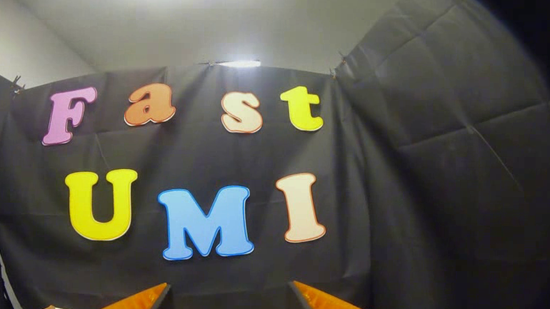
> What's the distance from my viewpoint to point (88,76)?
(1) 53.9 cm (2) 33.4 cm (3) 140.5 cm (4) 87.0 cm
(4)
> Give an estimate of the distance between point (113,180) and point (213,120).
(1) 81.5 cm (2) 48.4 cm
(2)
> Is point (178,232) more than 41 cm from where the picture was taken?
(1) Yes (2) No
(1)
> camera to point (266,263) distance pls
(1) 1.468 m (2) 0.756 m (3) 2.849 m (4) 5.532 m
(2)
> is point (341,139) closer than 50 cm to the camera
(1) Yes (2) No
(2)
